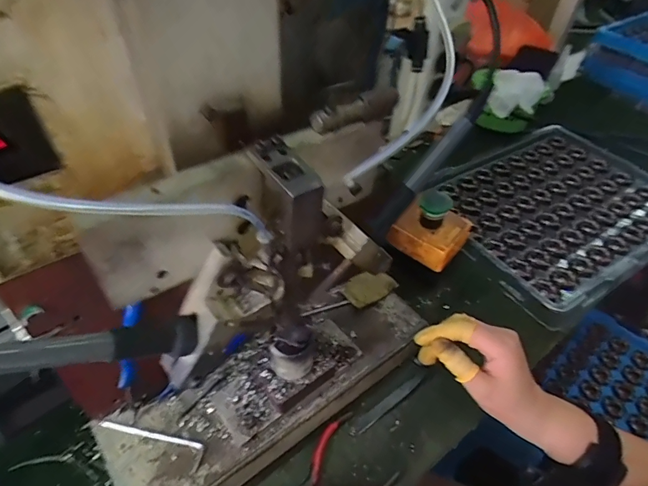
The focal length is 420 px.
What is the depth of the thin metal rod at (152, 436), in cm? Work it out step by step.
Edge pixels: (101, 420), (198, 468)
Actual span ≈ 8.6 cm
Apparent span = √((198 - 101)² + (468 - 420)²) = 108 px
Distance from the camera = focal length × actual span / apparent span = 420 × 8.6 / 108 = 33.4 cm
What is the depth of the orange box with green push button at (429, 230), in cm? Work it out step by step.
Edge pixels: (451, 198), (404, 253)
Actual span ≈ 8.7 cm
Apparent span = √((451 - 404)² + (253 - 198)²) = 72 px
Distance from the camera = focal length × actual span / apparent span = 420 × 8.7 / 72 = 50.7 cm
